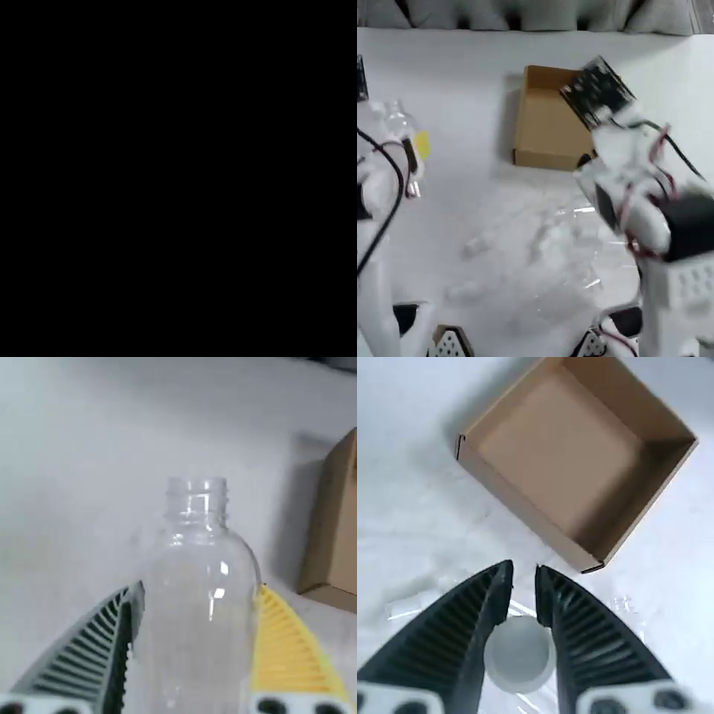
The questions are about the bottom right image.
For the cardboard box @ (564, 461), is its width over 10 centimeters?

yes

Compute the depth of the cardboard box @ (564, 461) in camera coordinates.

37.4 centimeters

